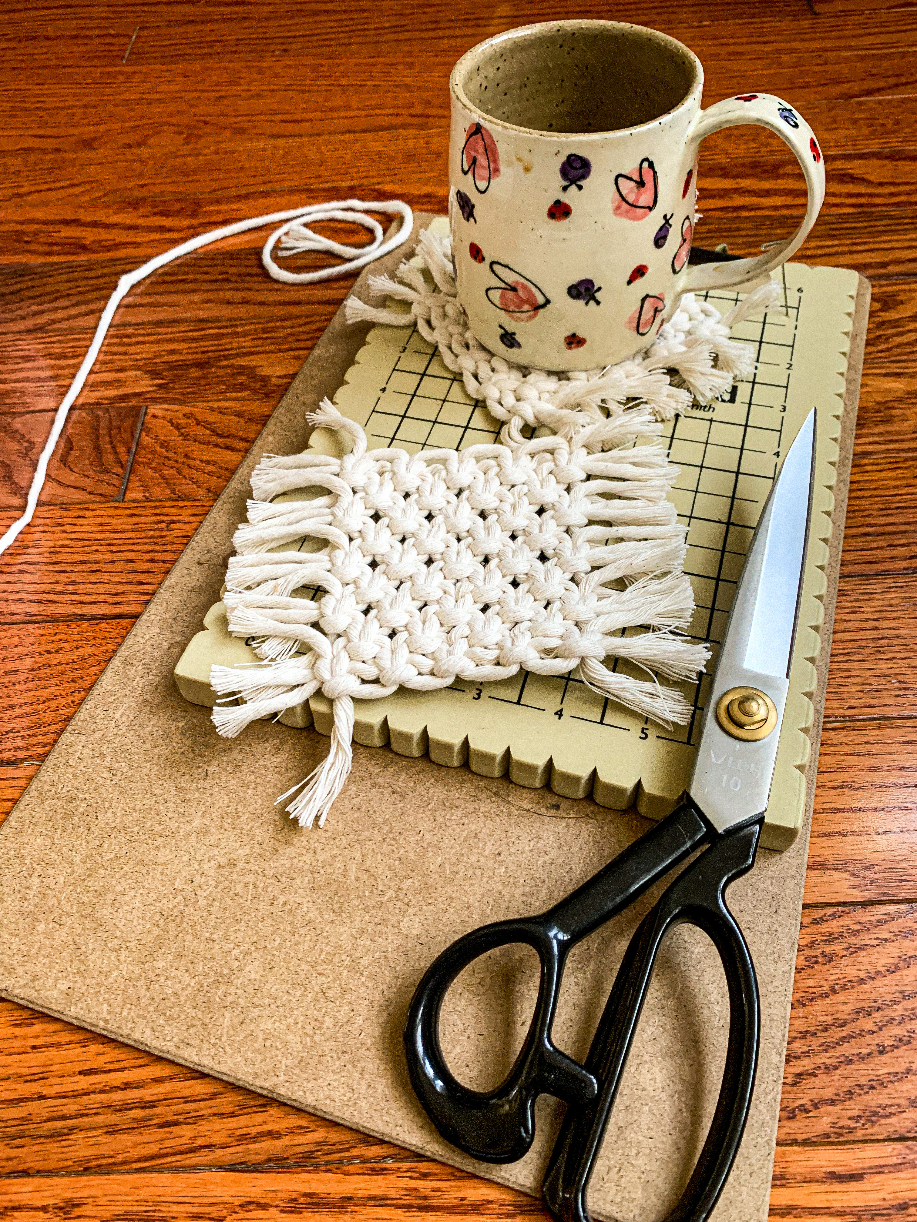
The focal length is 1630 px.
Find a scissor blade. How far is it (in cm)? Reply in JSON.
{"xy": [758, 646], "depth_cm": 49.9}
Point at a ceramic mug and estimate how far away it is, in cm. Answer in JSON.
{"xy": [592, 189], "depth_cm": 53.9}
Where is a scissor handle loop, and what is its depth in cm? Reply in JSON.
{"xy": [537, 1053], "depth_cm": 44.5}
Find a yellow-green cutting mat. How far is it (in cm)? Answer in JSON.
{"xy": [713, 562], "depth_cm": 54.8}
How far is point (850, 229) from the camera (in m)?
0.702
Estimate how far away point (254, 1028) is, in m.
0.471
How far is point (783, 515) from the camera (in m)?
0.524
